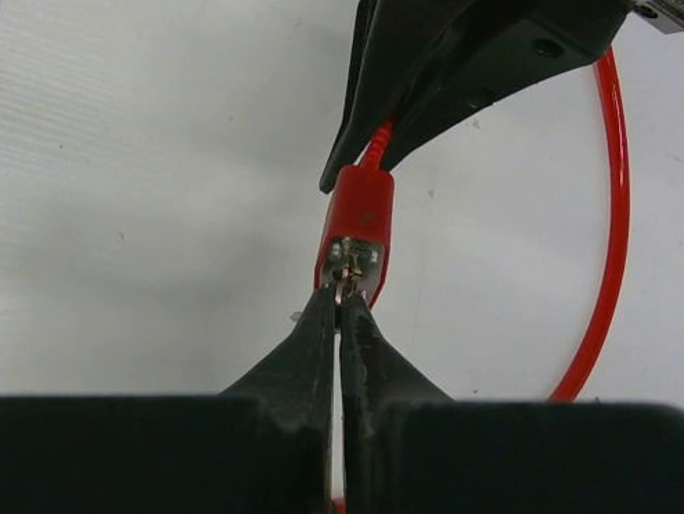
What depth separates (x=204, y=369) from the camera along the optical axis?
261 mm

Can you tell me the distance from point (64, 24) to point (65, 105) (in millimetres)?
36

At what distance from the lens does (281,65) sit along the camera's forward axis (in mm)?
283

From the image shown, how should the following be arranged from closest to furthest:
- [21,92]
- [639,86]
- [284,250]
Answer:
[21,92] → [284,250] → [639,86]

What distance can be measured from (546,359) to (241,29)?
0.960ft

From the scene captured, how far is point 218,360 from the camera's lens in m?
0.264

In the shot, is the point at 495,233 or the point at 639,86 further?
the point at 639,86

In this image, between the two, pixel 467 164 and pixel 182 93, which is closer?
pixel 182 93

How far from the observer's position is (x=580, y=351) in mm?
400

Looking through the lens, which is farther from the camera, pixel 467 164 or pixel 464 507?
pixel 467 164

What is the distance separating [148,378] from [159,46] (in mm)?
155

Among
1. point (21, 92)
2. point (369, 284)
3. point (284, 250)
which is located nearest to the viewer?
point (369, 284)

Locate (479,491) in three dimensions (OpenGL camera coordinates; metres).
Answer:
(0.008, -0.013, -0.031)

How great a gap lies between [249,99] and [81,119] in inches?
3.19

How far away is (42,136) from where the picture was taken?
227mm

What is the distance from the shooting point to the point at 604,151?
421mm

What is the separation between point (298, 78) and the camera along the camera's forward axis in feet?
0.945

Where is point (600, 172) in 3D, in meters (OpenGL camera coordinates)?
(0.201, 0.066, -0.418)

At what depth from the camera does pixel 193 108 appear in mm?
260

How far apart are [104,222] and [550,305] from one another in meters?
0.297

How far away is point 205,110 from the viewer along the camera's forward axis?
0.262 metres

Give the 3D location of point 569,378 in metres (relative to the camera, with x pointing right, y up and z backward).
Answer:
(0.163, -0.087, -0.389)

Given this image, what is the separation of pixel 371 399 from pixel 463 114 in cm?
11.3
